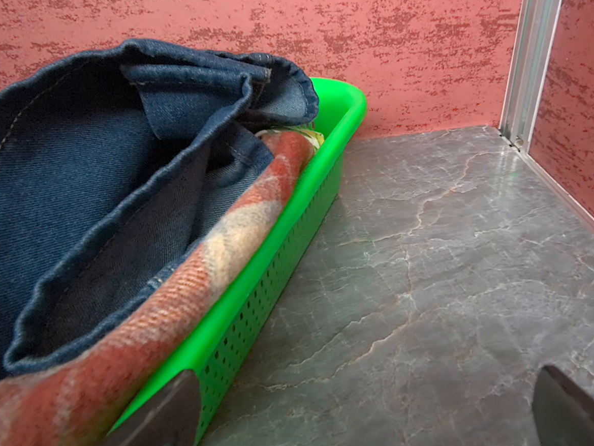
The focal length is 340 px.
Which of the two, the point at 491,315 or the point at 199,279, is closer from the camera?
the point at 199,279

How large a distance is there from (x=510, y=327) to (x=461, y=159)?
8.32 inches

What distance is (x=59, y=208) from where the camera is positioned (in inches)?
7.14

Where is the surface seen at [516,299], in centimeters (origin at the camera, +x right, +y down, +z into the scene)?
(16.0, 5.3, 22.9)

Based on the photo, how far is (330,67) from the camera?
41.8 centimetres

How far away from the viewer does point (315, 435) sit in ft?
0.66

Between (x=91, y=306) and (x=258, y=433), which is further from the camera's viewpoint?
(x=258, y=433)

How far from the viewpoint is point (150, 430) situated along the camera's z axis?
8.8 cm

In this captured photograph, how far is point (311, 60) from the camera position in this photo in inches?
16.28

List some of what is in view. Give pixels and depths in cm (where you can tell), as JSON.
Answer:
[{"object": "green basket", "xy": [249, 319]}, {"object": "denim skirt", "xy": [37, 191], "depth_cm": 17.9}, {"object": "plaid skirt", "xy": [12, 424], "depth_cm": 10.7}]

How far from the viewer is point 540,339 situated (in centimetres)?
20.5

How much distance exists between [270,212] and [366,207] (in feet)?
0.64

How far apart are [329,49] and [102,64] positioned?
292 millimetres

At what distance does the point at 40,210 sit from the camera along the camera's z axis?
0.582 feet

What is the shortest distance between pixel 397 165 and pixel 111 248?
0.31 meters

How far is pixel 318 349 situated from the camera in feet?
0.78

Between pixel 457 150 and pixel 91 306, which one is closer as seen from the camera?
pixel 91 306

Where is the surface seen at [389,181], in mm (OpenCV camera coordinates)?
(104, -43, 364)
